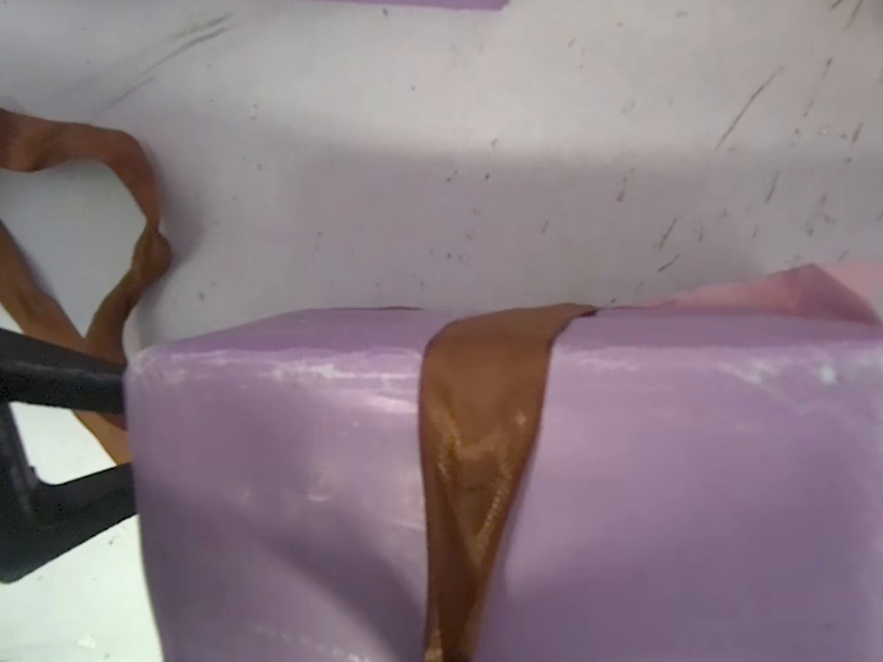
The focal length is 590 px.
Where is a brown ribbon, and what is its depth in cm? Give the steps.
Position in the image: (4, 138)
Opposite edges: (2, 305), (61, 122)
Span in the image = sqrt((61 - 2)**2 + (305 - 122)**2) = 192 px
Physical span ~ 6.8 cm
Depth = focal length * physical span / span in the image = 590 * 6.8 / 192 = 20.9 cm
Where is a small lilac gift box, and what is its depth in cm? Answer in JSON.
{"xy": [692, 653], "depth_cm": 8.8}
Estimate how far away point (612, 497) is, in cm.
8.9
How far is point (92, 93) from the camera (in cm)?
20.8
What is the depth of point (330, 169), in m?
0.184
